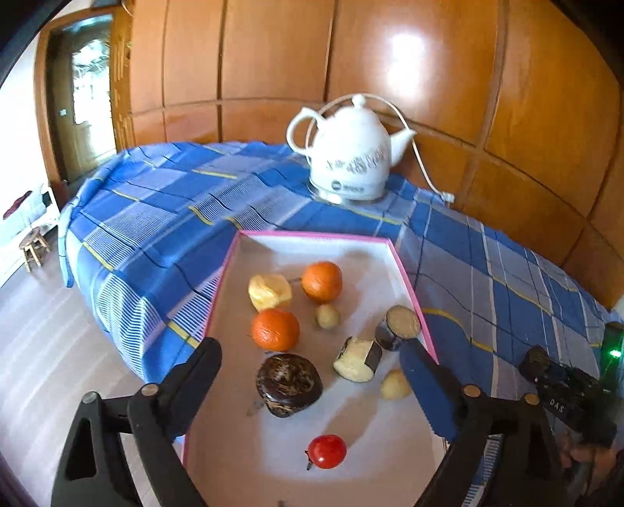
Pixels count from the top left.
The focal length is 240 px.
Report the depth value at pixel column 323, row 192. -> 0.416 m
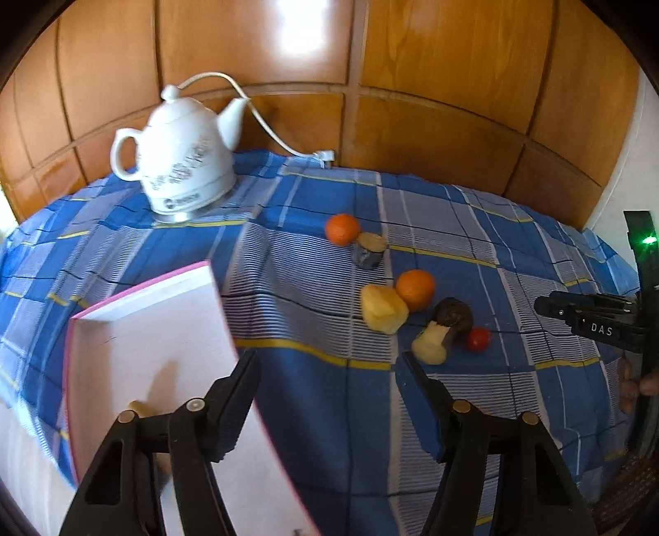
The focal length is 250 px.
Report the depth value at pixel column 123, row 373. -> 0.170 m
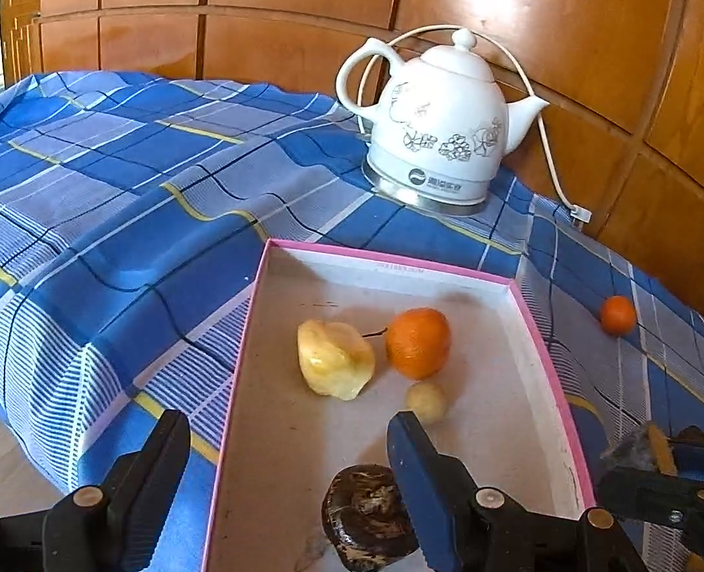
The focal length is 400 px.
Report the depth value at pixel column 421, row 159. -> 0.389 m
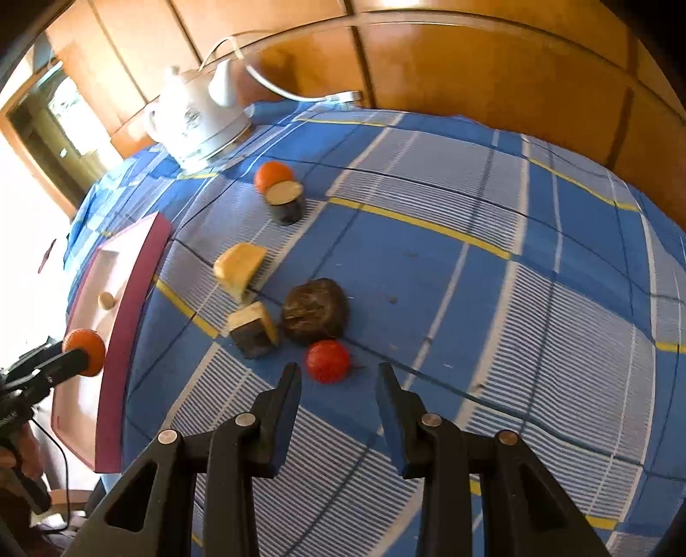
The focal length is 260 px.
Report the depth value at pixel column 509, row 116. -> 0.236 m
